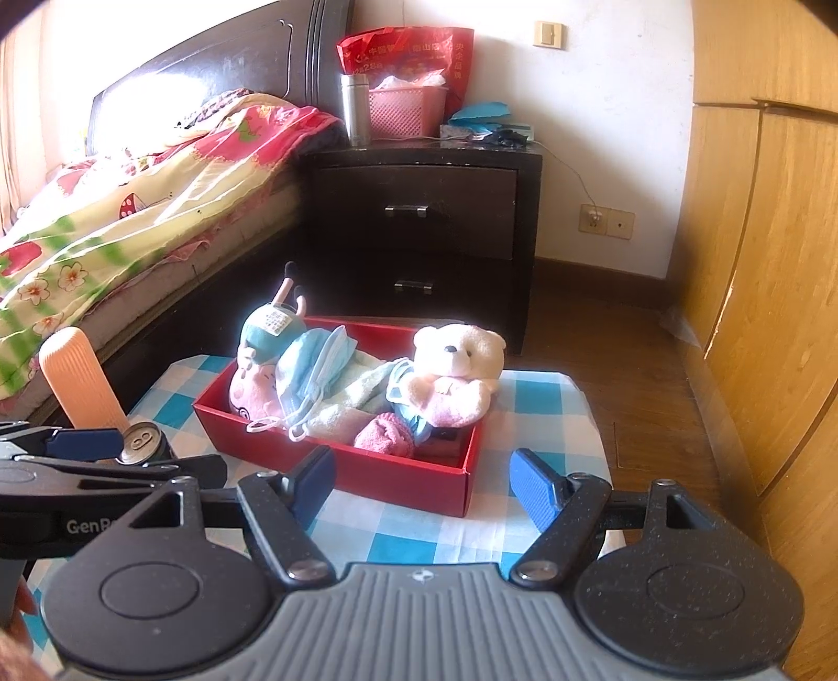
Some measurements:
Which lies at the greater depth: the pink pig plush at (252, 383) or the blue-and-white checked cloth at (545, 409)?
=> blue-and-white checked cloth
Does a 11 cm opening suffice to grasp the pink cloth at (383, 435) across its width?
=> Yes
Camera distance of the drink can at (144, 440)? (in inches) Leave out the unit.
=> 11.0
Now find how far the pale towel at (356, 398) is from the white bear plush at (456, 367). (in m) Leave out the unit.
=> 0.101
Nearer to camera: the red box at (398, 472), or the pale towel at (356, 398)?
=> red box
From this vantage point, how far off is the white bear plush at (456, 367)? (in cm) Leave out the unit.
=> 32.7
